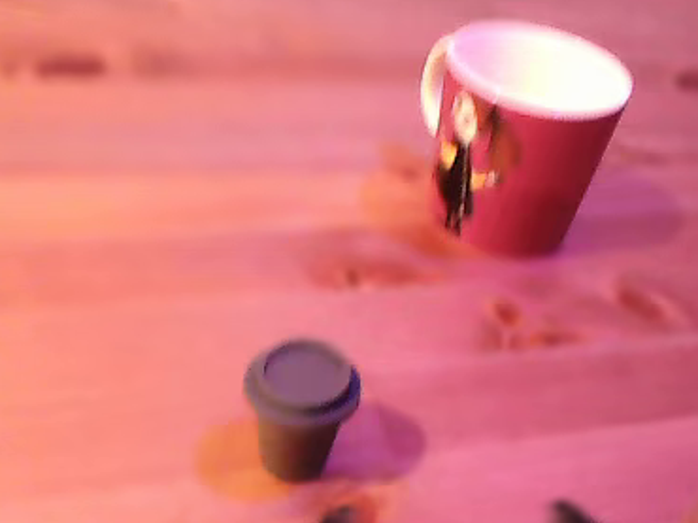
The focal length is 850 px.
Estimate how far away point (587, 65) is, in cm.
39.9
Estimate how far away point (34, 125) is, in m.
0.412
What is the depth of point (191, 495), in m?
0.272
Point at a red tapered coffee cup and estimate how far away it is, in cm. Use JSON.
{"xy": [515, 116], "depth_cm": 34.7}
